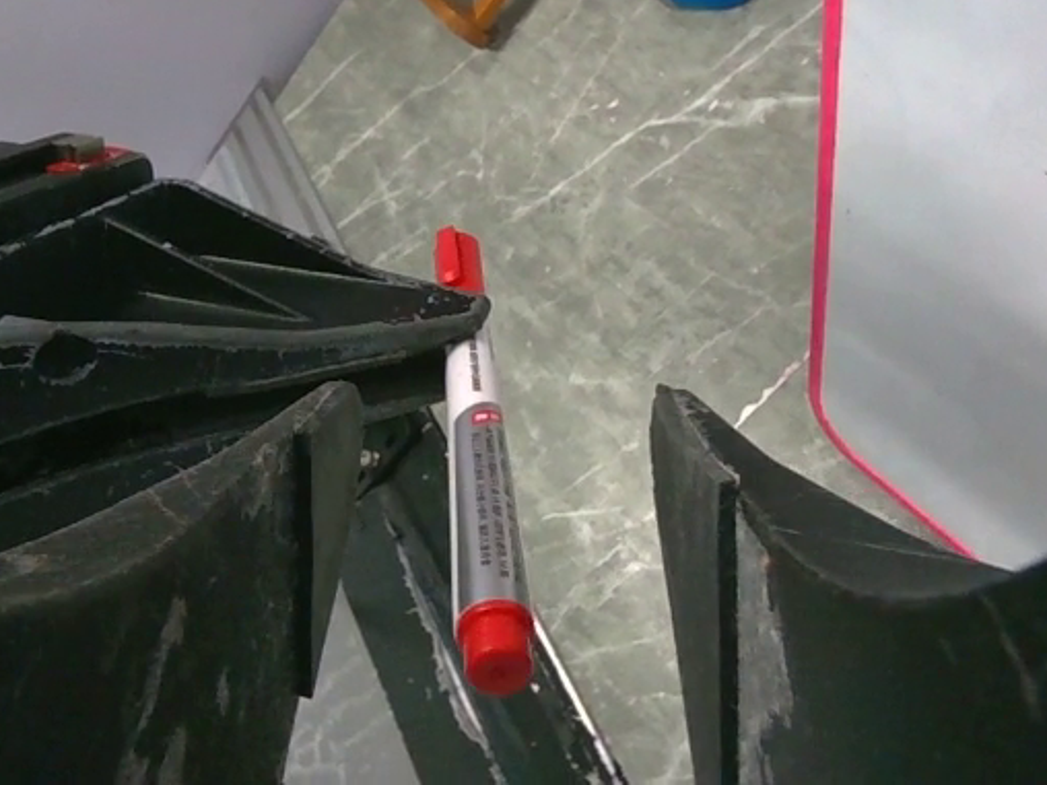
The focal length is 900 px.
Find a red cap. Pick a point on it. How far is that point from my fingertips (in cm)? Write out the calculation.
Where the fingertips would meet: pixel (507, 399), depth ≈ 14.9 cm
Red cap: pixel (491, 621), depth ≈ 11.6 cm
Forward = object depth - fingertip depth = 11.6 - 14.9 = -3.3 cm
Right of the fingertips ≈ -0.1 cm
Down from the fingertips ≈ 2.5 cm
Straight-line distance = √(forward² + right² + down²) = √((-3.3)² + (-0.1)² + 2.5²) = 4.1 cm
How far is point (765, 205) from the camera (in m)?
0.437
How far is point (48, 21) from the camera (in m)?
0.668
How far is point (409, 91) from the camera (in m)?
0.646
